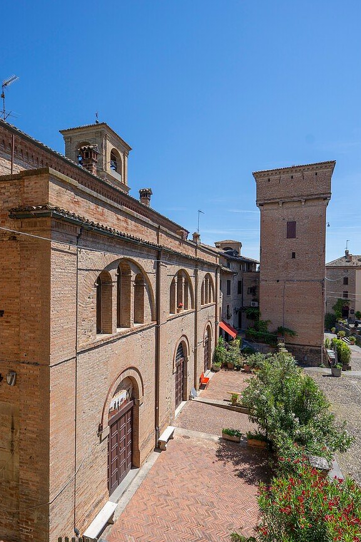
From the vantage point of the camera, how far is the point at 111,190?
1399 cm

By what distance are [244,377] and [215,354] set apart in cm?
297

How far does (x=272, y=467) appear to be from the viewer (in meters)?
9.85

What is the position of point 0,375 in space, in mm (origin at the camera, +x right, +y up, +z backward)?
(-3952, -2299, -6726)

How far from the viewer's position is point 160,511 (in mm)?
8432

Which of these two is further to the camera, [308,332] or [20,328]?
[308,332]

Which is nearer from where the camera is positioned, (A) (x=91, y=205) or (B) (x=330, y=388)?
(A) (x=91, y=205)

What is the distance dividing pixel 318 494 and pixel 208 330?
1652 cm

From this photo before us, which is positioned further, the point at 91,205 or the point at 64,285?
the point at 91,205

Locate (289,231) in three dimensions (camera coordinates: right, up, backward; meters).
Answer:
(9.72, 3.49, -27.42)

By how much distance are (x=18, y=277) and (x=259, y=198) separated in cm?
2532

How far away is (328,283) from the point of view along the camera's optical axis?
154 feet

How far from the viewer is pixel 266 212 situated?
28404 millimetres

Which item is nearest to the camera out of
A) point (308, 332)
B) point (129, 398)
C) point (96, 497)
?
point (96, 497)

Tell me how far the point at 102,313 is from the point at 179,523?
19.9ft

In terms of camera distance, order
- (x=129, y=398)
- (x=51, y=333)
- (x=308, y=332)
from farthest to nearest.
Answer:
(x=308, y=332) > (x=129, y=398) > (x=51, y=333)

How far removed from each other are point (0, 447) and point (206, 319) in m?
15.0

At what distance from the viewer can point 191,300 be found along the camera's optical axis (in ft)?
57.8

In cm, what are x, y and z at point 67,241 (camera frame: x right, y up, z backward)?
(-248, 64, -681)

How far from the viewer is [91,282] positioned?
7744 mm

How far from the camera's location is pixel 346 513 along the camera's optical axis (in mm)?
4455

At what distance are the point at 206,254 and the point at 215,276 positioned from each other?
8.90ft

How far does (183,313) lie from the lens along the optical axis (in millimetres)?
15508
